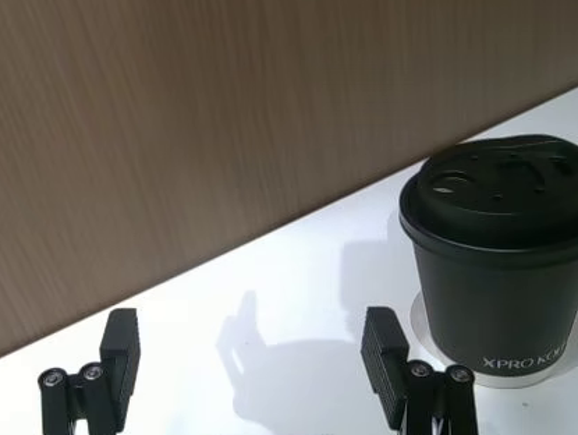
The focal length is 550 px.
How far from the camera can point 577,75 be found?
0.583 metres

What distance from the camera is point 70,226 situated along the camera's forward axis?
0.351m

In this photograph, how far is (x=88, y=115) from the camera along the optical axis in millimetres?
328

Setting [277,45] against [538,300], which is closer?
[538,300]

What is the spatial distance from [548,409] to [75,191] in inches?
11.30

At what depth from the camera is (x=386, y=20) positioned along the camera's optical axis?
42.3 centimetres

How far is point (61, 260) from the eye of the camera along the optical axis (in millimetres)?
357

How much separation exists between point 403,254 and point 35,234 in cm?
24.7

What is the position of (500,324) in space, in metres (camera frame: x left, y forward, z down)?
(-0.094, 0.256, 0.048)

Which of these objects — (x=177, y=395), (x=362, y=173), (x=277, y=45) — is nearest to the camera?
(x=177, y=395)

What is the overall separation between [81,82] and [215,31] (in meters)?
0.093

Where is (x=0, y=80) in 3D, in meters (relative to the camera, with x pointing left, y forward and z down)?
(0.163, 0.293, -0.078)

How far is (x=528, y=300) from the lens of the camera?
24.3cm

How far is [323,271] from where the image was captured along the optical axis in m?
0.387

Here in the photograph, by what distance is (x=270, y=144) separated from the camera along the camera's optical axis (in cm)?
41.1

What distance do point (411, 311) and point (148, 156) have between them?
0.194 m

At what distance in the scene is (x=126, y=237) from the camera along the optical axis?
14.83 inches

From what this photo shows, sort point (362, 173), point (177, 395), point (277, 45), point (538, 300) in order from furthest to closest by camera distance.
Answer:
point (362, 173), point (277, 45), point (177, 395), point (538, 300)

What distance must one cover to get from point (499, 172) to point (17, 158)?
0.863 feet

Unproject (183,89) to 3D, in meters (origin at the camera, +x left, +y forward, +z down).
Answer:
(0.070, 0.356, -0.084)

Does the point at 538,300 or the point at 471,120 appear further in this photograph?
the point at 471,120

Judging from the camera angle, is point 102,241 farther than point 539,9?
No
